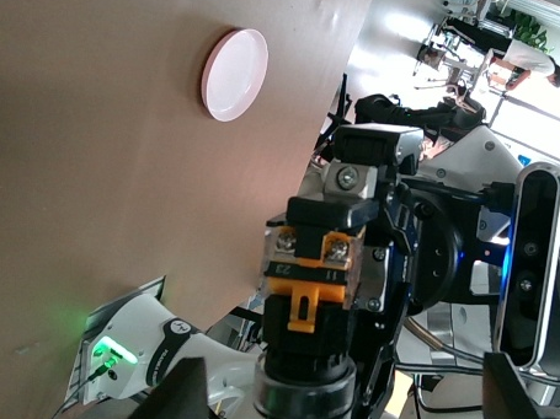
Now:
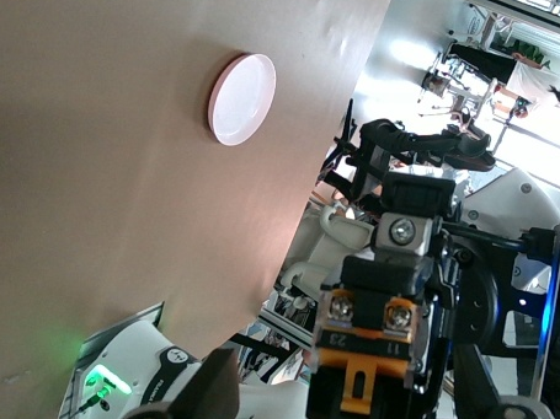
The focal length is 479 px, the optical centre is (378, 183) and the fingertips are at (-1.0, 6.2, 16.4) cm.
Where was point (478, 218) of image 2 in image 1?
[445, 175]
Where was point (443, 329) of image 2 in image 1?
[406, 276]
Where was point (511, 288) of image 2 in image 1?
[476, 240]
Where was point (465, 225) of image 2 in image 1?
[430, 181]
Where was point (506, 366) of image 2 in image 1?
[479, 315]
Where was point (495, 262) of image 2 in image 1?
[459, 215]
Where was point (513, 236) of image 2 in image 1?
[475, 190]
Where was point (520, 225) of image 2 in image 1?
[482, 180]
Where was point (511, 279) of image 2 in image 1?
[476, 232]
